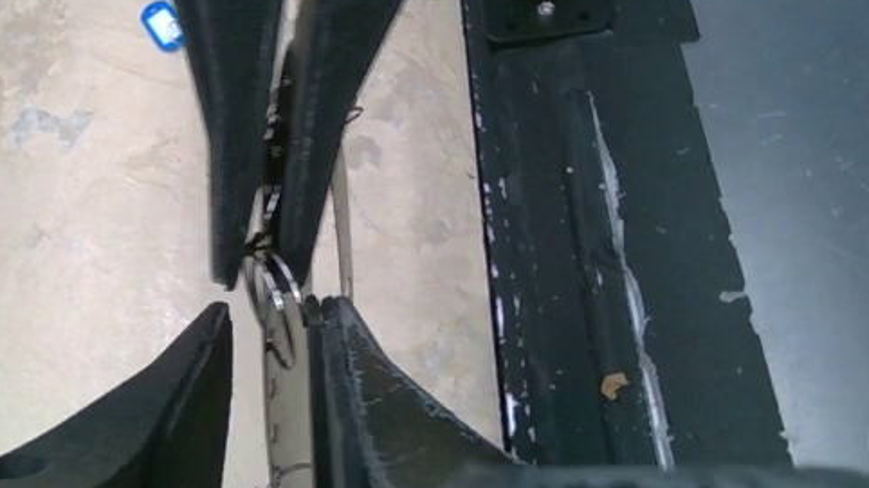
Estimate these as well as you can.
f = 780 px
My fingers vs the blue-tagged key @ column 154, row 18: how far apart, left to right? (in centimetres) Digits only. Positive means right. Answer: -10.4
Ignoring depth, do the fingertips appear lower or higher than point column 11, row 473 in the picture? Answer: higher
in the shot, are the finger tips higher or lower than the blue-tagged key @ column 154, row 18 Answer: lower
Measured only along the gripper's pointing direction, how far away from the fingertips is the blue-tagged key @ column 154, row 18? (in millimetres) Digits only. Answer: 349
